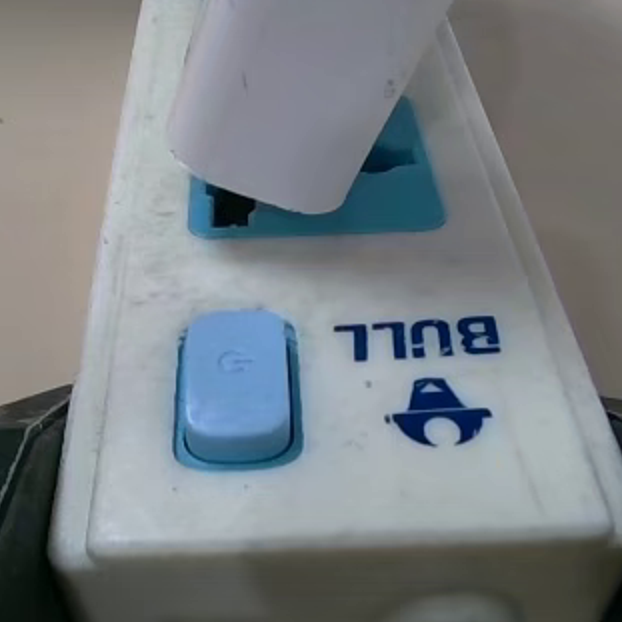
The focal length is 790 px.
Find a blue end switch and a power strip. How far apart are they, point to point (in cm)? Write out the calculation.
Blue end switch: pixel (235, 369), depth ≈ 7.8 cm
Power strip: pixel (363, 471), depth ≈ 7.4 cm
Gap across the image ≈ 1.5 cm
Depth gap = 7.8 - 7.4 = 0.4 cm
Total distance = √(gap across the image² + depth gap²) = √(1.5² + 0.4²) = 1.6 cm
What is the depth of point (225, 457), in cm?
7.5
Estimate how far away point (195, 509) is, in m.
0.072
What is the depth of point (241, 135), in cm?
8.3
